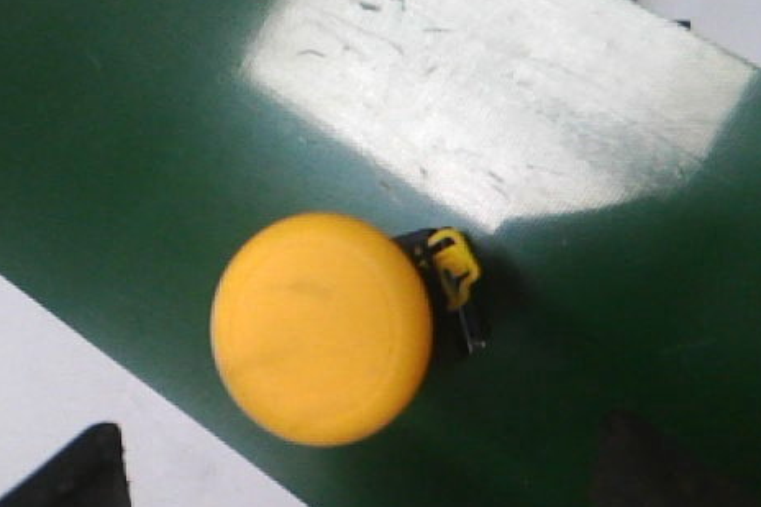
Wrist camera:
**Question:** How far in front of the end effector tip, along its axis, is the yellow button located at column 320, row 327? Measure in centimetres. Tell me briefly.
**Answer:** Estimated 2.4 centimeters.

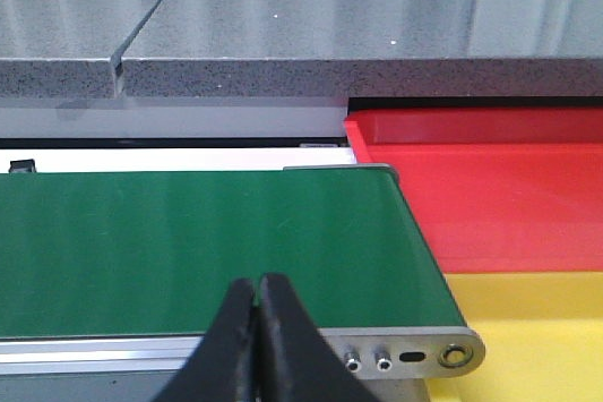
**Question:** How far in front of the end effector tip, along its axis, is the yellow plastic tray located at column 544, row 391? Measure in centimetres. Tell me briefly.
**Answer:** Estimated 14.6 centimeters.

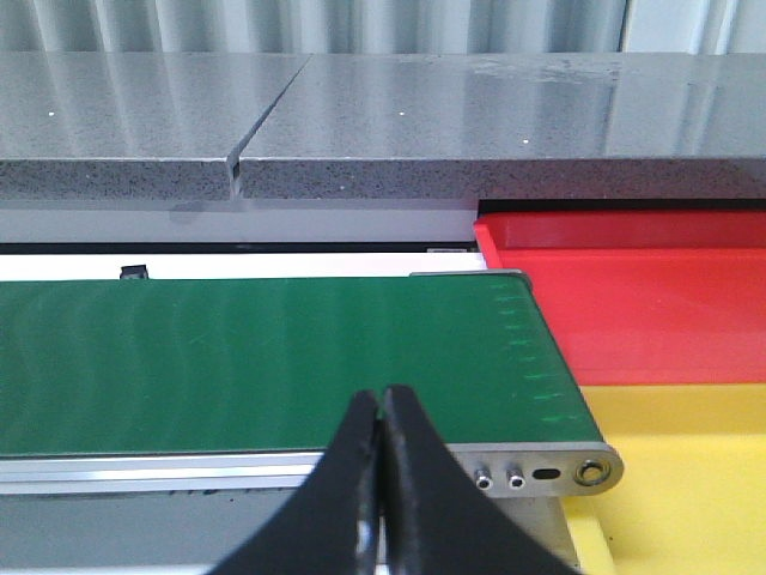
**Question:** How far in front of the end effector tip, along its axis, is the green conveyor belt located at column 137, row 365? Measure in centimetres. Tell me briefly.
**Answer:** Estimated 16.7 centimeters.

